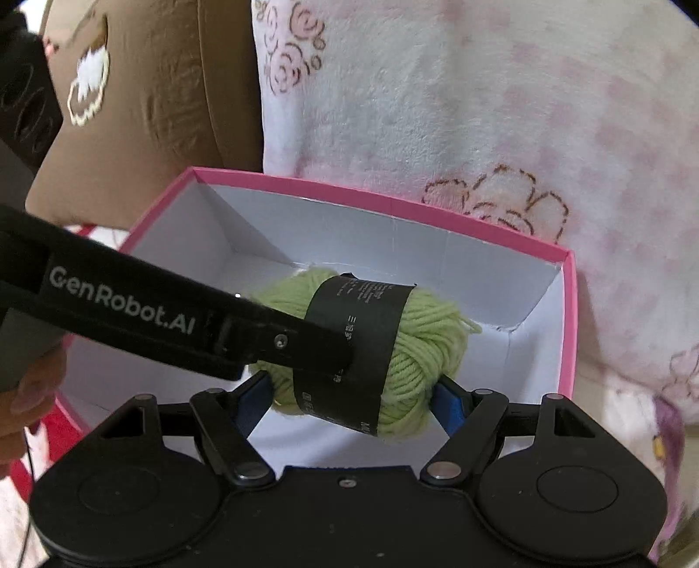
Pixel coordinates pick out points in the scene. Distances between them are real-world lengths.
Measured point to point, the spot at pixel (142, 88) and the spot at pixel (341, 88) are 18 cm apart.
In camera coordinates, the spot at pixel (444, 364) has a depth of 12 cm.
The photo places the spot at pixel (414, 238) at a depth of 20 cm.
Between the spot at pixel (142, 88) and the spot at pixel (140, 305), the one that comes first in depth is the spot at pixel (140, 305).
